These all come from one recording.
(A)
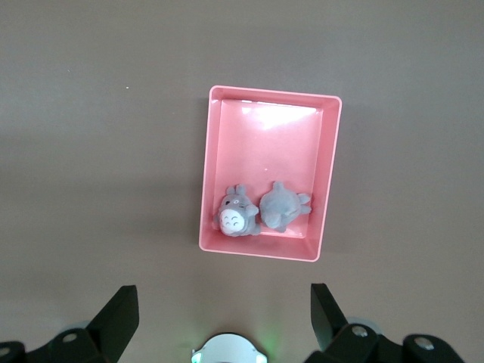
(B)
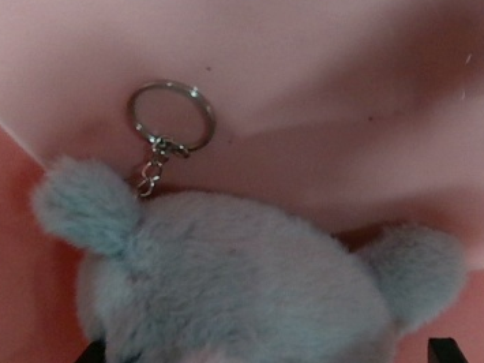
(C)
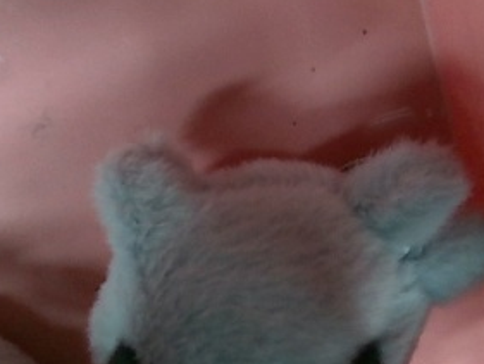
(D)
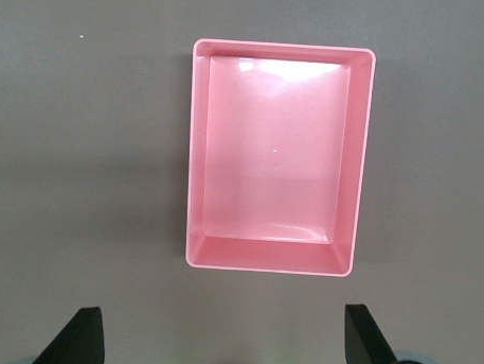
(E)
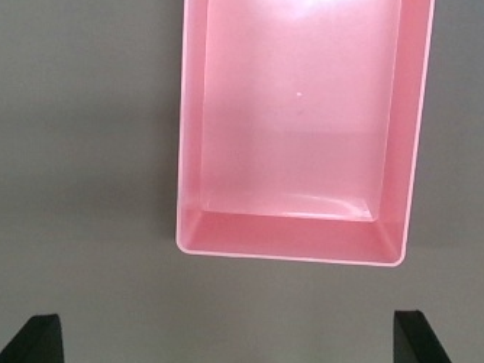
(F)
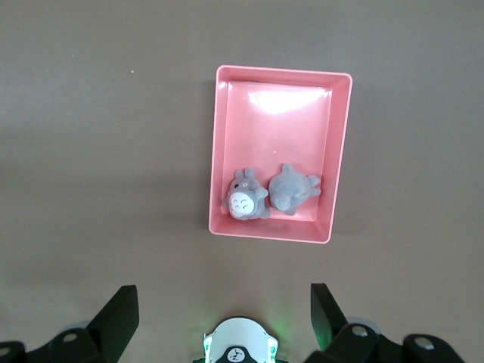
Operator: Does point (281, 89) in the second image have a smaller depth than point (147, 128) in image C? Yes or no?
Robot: Yes.
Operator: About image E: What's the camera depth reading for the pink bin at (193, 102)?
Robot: 61.5 centimeters.
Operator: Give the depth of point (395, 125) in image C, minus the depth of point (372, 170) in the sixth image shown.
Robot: -46.0 centimeters.
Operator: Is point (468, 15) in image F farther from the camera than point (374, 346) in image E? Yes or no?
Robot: No.
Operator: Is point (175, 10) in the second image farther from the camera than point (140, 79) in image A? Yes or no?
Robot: No.
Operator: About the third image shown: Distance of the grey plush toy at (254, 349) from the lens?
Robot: 13.6 centimeters.
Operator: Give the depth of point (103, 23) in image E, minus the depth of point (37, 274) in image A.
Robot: -9.7 centimeters.
